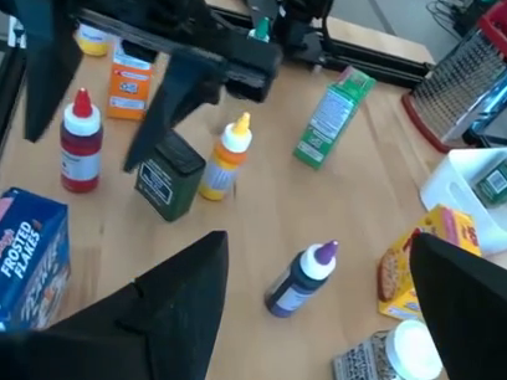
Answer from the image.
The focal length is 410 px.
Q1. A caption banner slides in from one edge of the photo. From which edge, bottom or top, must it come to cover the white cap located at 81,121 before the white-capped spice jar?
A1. top

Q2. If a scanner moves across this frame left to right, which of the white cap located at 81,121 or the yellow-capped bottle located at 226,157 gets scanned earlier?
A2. the white cap

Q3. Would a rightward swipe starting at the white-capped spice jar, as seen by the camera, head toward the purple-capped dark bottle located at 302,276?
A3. no

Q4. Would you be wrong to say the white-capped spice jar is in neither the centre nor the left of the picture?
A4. no

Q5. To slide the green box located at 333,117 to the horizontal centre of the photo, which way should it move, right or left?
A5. left

